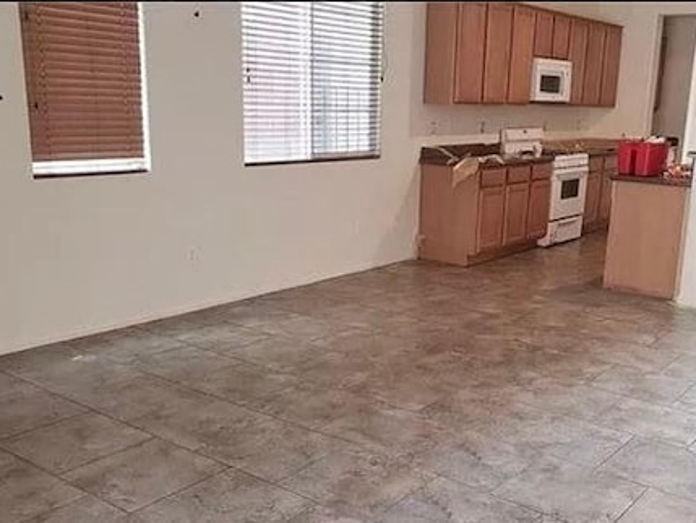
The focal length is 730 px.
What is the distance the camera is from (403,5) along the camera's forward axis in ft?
18.0

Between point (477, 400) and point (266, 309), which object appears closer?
point (477, 400)

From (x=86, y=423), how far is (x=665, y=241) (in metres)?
3.72

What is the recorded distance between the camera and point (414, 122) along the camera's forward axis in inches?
228

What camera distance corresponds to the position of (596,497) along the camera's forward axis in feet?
7.73

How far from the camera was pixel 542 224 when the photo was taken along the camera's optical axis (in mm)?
6505

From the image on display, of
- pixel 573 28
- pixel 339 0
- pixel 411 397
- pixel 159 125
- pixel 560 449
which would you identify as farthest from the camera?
pixel 573 28

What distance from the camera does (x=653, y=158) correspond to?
484cm

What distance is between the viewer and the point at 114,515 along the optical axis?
2.31 metres

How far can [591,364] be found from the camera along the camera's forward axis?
359 centimetres

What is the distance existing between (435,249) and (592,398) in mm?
2915

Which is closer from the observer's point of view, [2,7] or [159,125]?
[2,7]

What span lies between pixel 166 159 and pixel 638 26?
5.84m

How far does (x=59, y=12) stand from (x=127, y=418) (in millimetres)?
2002

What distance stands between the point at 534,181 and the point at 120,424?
4367 millimetres

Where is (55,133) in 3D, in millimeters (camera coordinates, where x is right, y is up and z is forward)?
(-1428, 627, 3718)

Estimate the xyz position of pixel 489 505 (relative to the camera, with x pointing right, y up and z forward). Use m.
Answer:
(0.46, -0.79, 2.32)

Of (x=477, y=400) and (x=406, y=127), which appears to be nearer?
(x=477, y=400)

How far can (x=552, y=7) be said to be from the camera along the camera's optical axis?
6.91 meters

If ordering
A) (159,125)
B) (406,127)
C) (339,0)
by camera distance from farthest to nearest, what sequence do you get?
(406,127) → (339,0) → (159,125)

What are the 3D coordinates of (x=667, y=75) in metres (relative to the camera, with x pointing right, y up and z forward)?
(3.78, 2.20, 8.31)

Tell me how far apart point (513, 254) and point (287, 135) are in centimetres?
240

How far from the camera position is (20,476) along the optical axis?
2565 mm
